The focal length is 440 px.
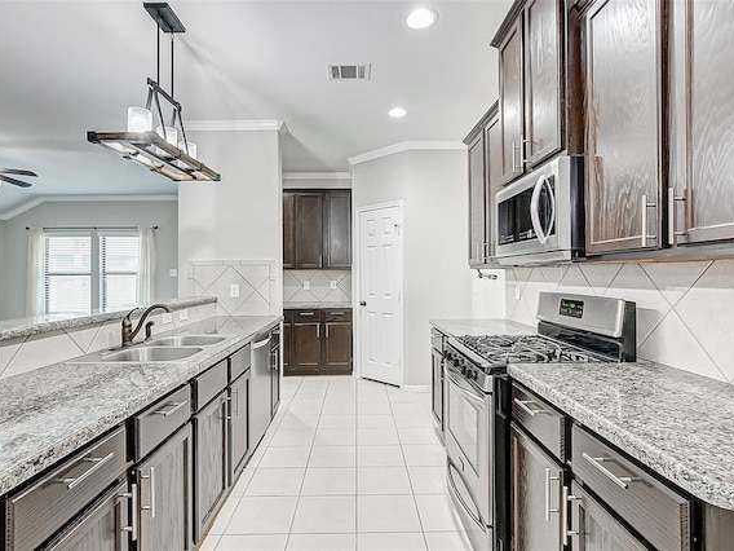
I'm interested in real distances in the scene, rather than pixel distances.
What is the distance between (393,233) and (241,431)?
3.00 meters

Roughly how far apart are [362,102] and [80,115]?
8.75ft

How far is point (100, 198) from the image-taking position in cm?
796

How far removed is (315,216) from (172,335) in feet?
11.4

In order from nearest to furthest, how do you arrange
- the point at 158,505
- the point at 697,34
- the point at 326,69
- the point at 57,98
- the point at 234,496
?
the point at 697,34 → the point at 158,505 → the point at 234,496 → the point at 326,69 → the point at 57,98

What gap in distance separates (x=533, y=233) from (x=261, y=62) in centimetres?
220

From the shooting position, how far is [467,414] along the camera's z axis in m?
2.12

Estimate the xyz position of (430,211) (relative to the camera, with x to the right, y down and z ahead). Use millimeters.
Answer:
(724, -724, 4973)

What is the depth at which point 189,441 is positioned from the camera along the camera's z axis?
188 centimetres

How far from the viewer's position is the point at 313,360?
229 inches

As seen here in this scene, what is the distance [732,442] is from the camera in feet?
3.01

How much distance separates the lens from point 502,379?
1797mm

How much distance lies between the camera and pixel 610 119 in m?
1.50

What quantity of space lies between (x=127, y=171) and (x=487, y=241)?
545cm

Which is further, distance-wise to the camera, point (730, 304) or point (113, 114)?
point (113, 114)

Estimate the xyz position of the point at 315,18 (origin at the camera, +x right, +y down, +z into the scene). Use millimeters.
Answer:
(-293, -1473, 2525)

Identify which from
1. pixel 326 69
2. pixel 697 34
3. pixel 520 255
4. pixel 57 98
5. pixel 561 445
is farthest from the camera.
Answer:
pixel 57 98

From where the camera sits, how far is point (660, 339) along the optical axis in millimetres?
1689

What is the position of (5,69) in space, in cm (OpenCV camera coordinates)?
(-262, -150, 319)

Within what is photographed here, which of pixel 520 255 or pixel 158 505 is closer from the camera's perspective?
pixel 158 505

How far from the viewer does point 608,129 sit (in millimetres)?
1517

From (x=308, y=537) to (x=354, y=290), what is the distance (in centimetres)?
365

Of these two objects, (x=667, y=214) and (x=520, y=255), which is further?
(x=520, y=255)
